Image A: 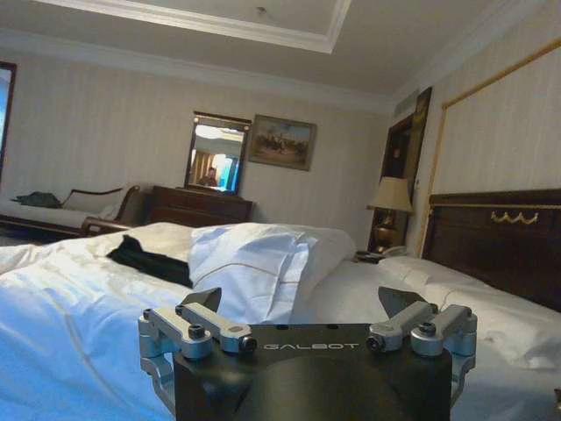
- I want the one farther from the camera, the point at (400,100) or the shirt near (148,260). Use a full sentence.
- From the camera's viewpoint, the farther of the point at (400,100) and the shirt near (148,260) is the point at (400,100).
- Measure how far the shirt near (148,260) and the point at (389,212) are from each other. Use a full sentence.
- distance from the shirt near (148,260) to the point at (389,212) is roughly 248 cm
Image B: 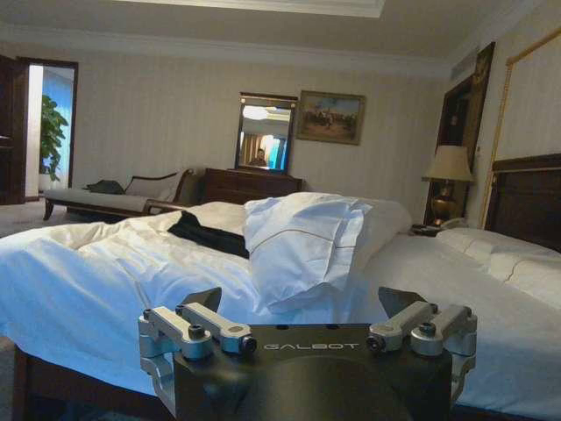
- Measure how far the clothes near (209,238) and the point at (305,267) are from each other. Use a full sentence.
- The distance of the clothes near (209,238) from the point at (305,267) is about 58 cm.
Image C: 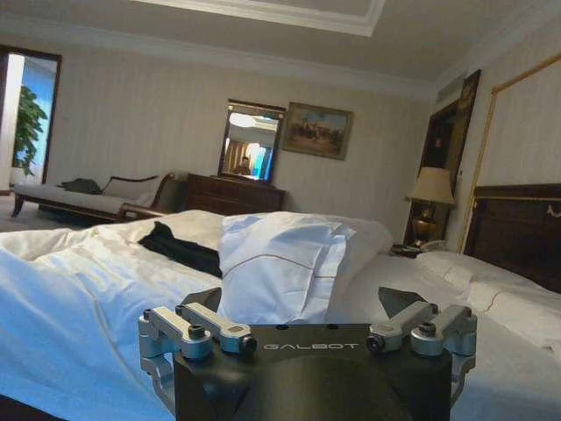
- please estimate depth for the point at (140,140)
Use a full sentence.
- The point at (140,140) lies at roughly 448 cm from the camera.
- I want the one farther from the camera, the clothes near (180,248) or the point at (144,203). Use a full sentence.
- Looking at the clothes near (180,248) and the point at (144,203), the one further back is the point at (144,203).
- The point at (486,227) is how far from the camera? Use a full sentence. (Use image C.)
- In camera coordinates, the point at (486,227) has a depth of 236 cm.
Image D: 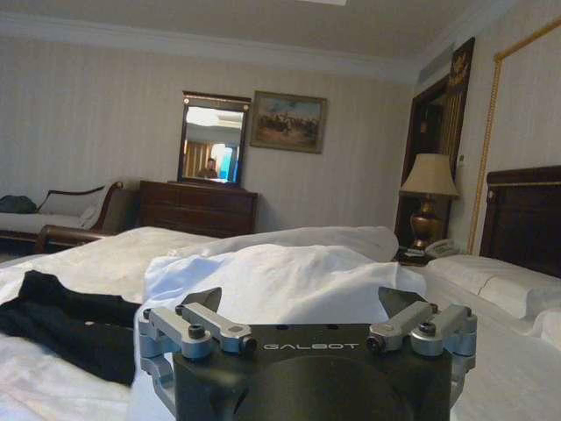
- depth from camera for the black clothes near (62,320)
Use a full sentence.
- The distance from the camera to the black clothes near (62,320) is 60 cm.
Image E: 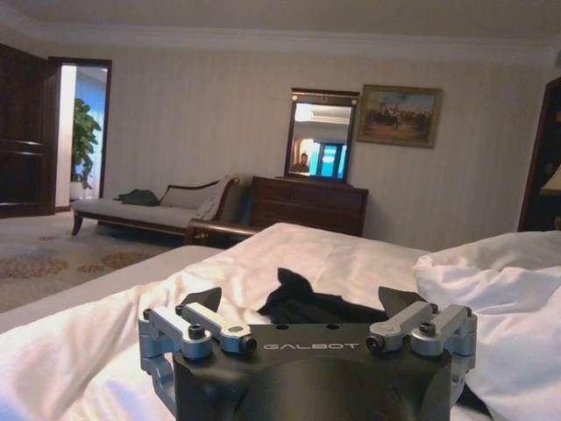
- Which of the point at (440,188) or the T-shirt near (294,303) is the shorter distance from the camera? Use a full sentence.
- Depth-wise, of the point at (440,188) and the T-shirt near (294,303), the nearer is the T-shirt near (294,303).
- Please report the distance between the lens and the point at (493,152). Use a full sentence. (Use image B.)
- As far as I can tell, the point at (493,152) is 269 cm from the camera.
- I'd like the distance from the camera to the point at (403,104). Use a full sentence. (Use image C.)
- The distance between the lens and the point at (403,104) is 422 cm.
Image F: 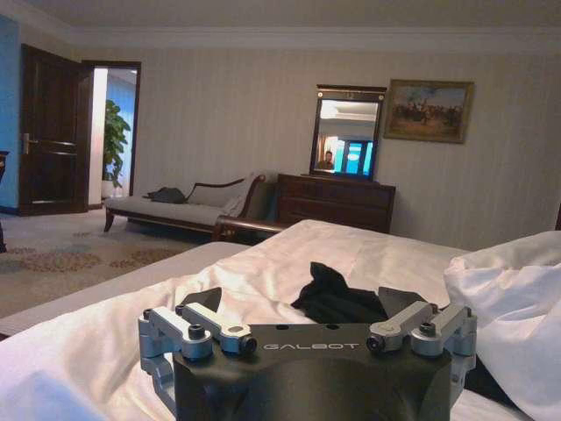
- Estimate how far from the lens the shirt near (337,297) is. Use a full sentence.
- The camera's distance to the shirt near (337,297) comes out to 67 cm.
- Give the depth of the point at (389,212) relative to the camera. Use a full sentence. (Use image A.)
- Along the camera's viewing axis, the point at (389,212) is 319 cm out.
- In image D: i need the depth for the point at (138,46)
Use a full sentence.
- The distance from the camera to the point at (138,46) is 372 cm.
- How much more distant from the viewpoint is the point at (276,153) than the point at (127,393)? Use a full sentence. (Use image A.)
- The extra depth of the point at (276,153) over the point at (127,393) is 364 cm.
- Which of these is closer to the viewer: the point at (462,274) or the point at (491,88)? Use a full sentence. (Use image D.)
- In the comparison between the point at (462,274) and the point at (491,88), the closer to the camera is the point at (462,274).
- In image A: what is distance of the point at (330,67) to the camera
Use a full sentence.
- The point at (330,67) sits 382 cm from the camera.
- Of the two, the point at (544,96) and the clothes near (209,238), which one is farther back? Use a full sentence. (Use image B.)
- From the camera's viewpoint, the farther of the point at (544,96) and the clothes near (209,238) is the point at (544,96).
